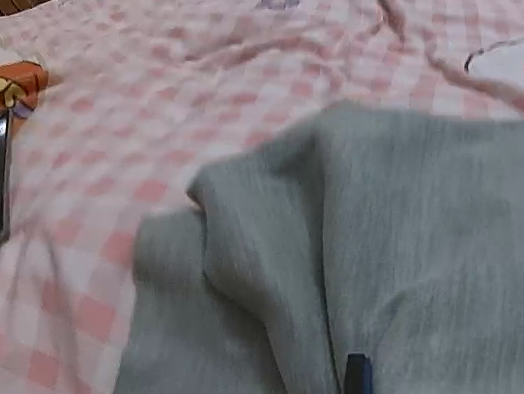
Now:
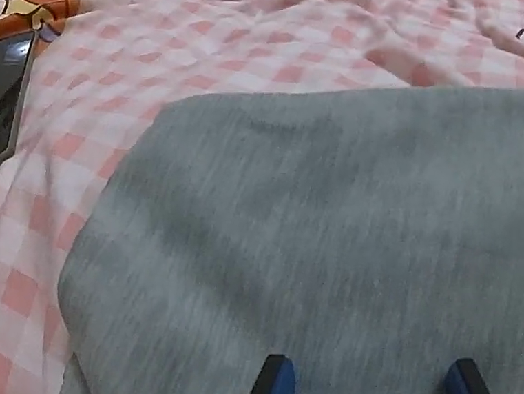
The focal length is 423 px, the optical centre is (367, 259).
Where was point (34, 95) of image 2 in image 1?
[19, 176]
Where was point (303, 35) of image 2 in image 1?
[264, 93]
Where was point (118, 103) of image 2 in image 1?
[105, 185]
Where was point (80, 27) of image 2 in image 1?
[52, 102]
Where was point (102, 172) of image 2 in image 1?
[105, 255]
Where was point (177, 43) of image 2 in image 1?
[148, 113]
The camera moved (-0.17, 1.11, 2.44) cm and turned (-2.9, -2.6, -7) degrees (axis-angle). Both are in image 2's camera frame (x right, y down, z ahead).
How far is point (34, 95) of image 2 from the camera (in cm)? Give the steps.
Same point in image 1: (19, 176)
Lens distortion: too large to triangulate
Depth ≈ 20.8 cm
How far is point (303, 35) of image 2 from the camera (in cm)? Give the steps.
Same point in image 1: (264, 93)
Lens distortion: too large to triangulate
Depth ≈ 26.9 cm
